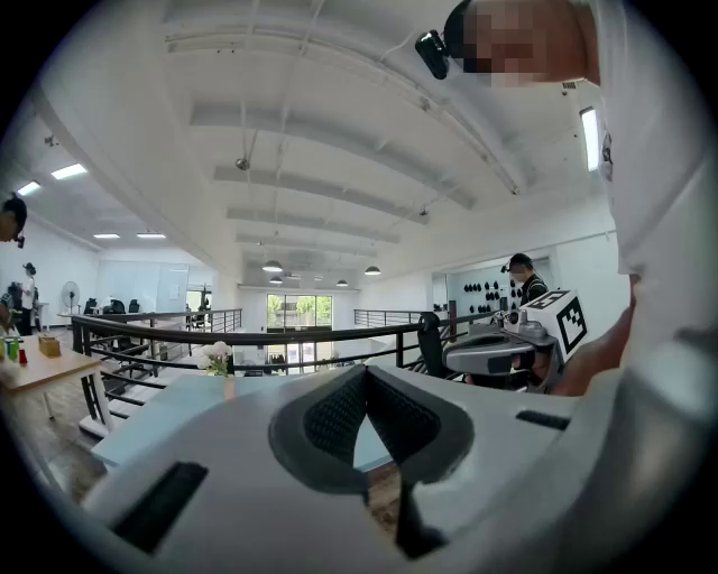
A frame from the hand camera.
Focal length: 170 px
Query: Distance to the surface at (459,275) exceeds distance to the surface at (357,191) by how much?
Result: Approx. 7.0 ft.
Query: What's the length of the vector from the surface at (357,191) to the surface at (419,299)?
Result: Approx. 12.2 ft.
Query: Measure the surface at (411,298) to the surface at (459,275), straight line.
Result: Approx. 7.1 ft.
